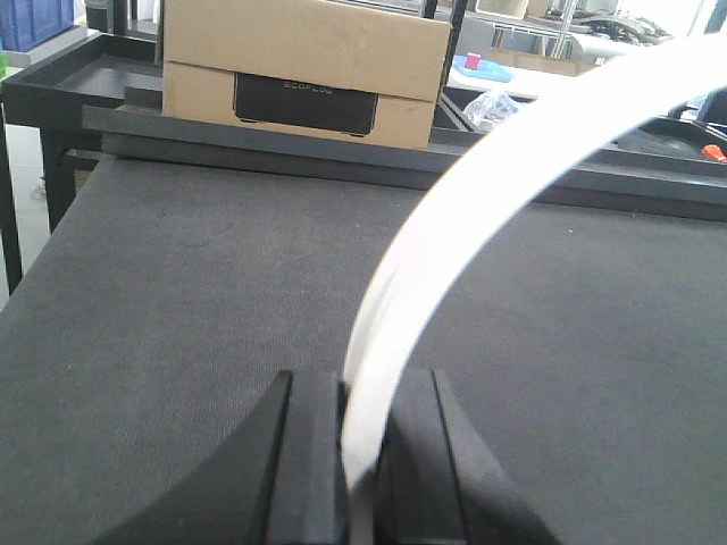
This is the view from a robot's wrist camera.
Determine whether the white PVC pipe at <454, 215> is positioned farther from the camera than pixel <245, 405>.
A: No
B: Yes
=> A: No
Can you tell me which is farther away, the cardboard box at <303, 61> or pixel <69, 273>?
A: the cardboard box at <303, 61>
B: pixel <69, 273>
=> A: the cardboard box at <303, 61>
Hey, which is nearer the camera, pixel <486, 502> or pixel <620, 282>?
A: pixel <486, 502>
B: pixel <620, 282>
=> A: pixel <486, 502>
